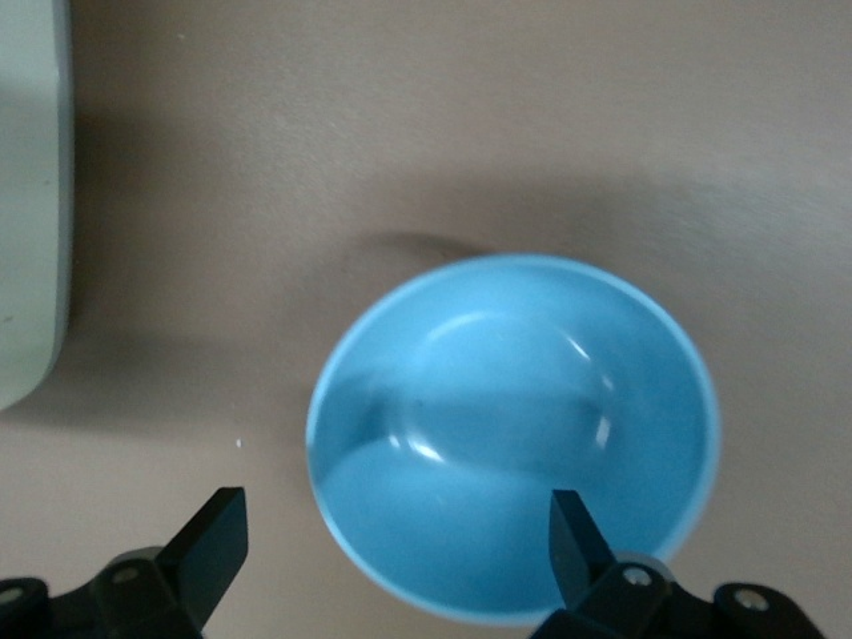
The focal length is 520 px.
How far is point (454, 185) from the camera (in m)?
0.202
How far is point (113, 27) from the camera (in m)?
0.186
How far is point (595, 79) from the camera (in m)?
0.191
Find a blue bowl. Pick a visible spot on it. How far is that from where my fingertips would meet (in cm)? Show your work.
Where the fingertips would meet: pixel (397, 520), depth ≈ 16.4 cm
Blue bowl: pixel (510, 378), depth ≈ 20.9 cm
Forward = object depth − fingertip depth = 20.9 − 16.4 = 4.5 cm
Right of the fingertips ≈ 4.3 cm
Down from the fingertips ≈ -4.1 cm
Distance = √(forward² + right² + down²) = √(4.5² + 4.3² + (-4.1)²) = 7.5 cm
